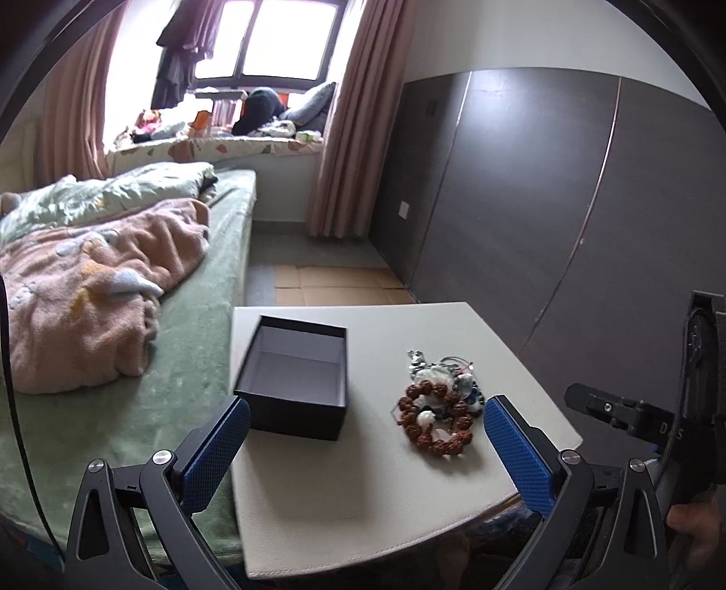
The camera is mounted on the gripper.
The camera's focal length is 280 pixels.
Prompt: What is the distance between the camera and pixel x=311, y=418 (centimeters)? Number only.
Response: 23.5

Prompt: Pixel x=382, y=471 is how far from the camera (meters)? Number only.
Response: 0.240

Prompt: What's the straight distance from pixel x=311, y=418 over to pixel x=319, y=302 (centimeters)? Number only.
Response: 101.1

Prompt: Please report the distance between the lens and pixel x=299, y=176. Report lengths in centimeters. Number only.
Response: 157.9

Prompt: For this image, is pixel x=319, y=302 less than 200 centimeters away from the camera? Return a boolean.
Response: true

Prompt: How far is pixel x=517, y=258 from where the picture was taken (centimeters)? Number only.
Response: 78.9

